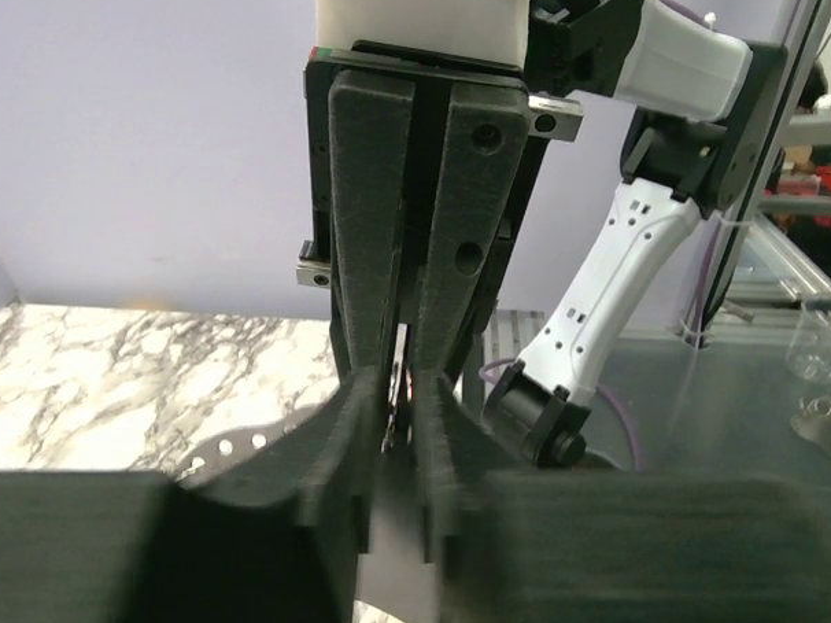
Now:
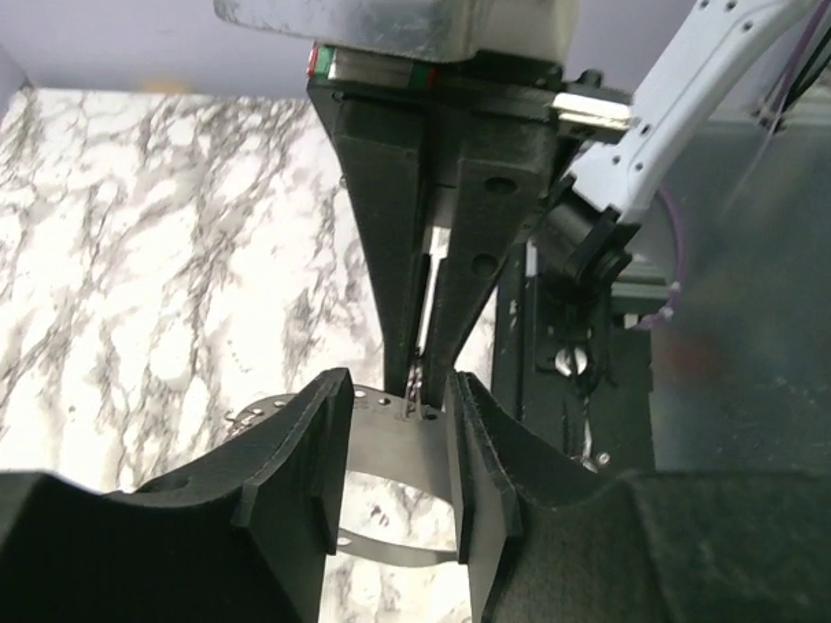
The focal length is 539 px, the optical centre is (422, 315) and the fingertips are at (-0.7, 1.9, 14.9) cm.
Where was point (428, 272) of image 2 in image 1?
[396, 336]
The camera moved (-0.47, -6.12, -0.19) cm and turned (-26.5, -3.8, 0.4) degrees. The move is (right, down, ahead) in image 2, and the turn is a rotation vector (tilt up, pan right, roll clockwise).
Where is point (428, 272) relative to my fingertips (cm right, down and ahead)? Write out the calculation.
In image 1: (396, 336)
Lens distortion: small
With the camera's turn undone = (396, 336) rotated by (26.5, 3.8, -0.4) degrees = (431, 72)
Disparity in y = 72 - 272 = -200 px
Pixels from centre = 72 - 315 = -243 px
Depth = (focal length × move down - pixels from centre × move ahead) / disparity = (539 × (-6.12) - (-243) × (-0.19)) / (-200) = (-3298.68 - 46.17) / (-200) = -3344.85 / (-200) = 16.7 cm
Right of the camera = (x - centre x) × depth / focal length = (428 - 422) × 16.7 / 539 = 0.2 cm
Down from the camera = (y - centre y) × depth / focal length = (272 - 315) × 16.7 / 539 = -1.3 cm
Offset = (right, down, depth) - fingertips = (0.2, -1.3, 16.7) - (-0.7, 1.9, 14.9) = (0.9, -3.2, 1.8) cm
Is that point where the fingertips would close? no
